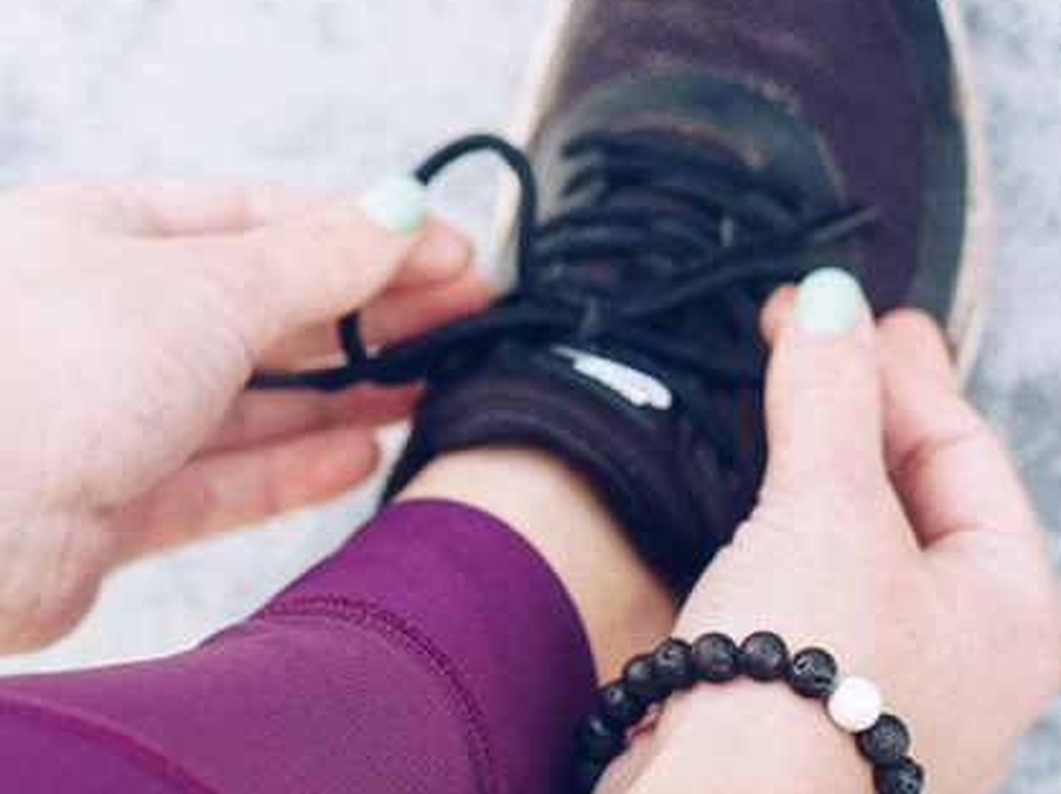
The sneaker is at a depth of 59.1 cm.
From where the picture was taken, the shoe sole is about 61.2 cm away.
Along the camera's viewing axis, the black shoelace is 58.2 cm out.
